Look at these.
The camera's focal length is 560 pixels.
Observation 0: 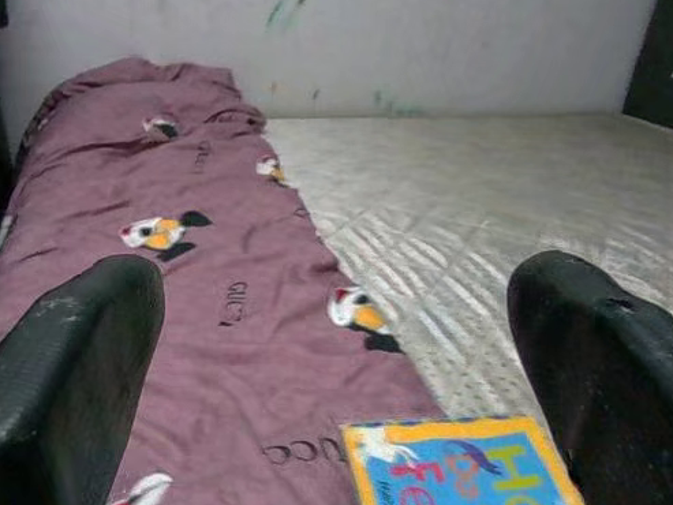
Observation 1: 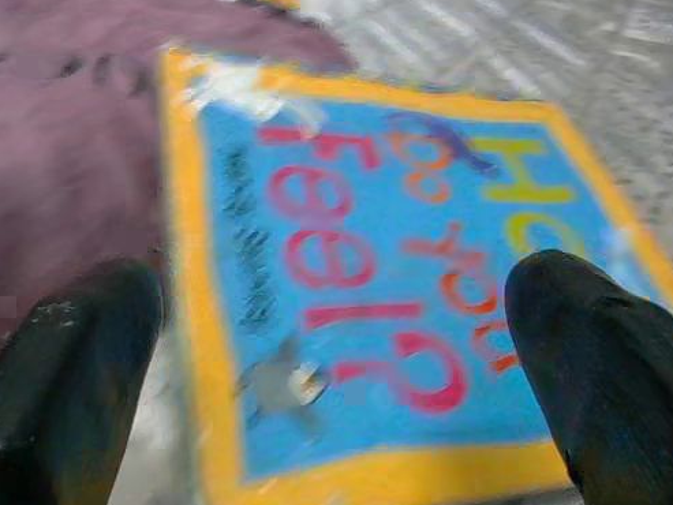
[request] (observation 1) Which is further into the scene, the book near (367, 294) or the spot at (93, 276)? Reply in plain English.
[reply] As for the book near (367, 294) and the spot at (93, 276), the farther away is the book near (367, 294).
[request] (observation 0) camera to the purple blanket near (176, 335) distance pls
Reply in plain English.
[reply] The distance between the camera and the purple blanket near (176, 335) comes out to 58 centimetres.
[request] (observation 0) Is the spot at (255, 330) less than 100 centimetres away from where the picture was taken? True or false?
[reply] true
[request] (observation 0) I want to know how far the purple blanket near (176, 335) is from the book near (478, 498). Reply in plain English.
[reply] Taking depth into account, the purple blanket near (176, 335) and the book near (478, 498) are 33 centimetres apart.
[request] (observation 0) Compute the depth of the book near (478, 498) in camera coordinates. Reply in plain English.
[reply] The image puts the book near (478, 498) at a depth of 42 centimetres.
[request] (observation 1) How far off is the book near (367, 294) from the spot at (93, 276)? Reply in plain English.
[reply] The straight-line distance between the spot at (93, 276) and the book near (367, 294) is 8 centimetres.
